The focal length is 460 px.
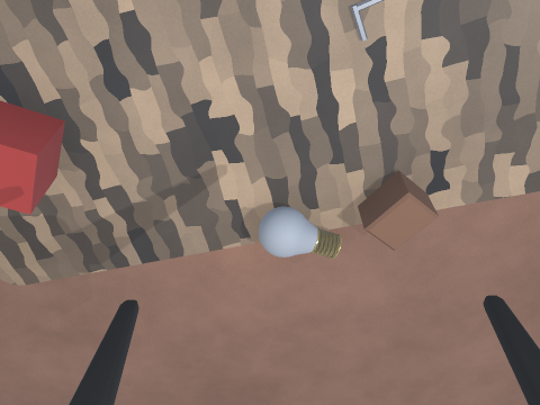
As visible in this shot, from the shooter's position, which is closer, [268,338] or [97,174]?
[97,174]

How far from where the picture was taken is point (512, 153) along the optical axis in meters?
0.232

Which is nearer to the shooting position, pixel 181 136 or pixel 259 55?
pixel 259 55

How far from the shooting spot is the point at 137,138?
225 mm

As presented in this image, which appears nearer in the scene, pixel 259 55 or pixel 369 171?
pixel 259 55

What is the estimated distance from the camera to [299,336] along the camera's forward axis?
31.5 cm

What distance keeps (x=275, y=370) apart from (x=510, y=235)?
18.4 centimetres

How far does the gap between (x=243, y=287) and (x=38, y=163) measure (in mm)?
139

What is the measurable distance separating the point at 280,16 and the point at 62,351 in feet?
0.872

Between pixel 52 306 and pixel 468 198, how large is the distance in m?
0.258

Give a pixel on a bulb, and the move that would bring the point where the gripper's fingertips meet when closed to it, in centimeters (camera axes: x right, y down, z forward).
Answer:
(295, 235), offset (0.2, -0.8, 11.8)

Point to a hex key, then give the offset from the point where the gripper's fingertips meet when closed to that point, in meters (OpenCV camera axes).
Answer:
(358, 16), offset (0.026, -0.101, 0.079)

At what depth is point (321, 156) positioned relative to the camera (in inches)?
9.14

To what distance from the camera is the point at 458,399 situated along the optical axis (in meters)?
0.361

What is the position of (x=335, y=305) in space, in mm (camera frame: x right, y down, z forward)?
(42, 66, 297)

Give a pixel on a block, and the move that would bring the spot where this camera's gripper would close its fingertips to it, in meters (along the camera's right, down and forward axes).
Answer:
[396,210], offset (0.051, -0.020, 0.111)

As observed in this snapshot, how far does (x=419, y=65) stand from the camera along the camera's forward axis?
0.675 feet

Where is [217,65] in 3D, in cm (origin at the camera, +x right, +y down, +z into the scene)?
(-2.3, -6.0, 20.5)

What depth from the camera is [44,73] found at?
0.206 m

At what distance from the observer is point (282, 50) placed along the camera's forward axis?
201mm
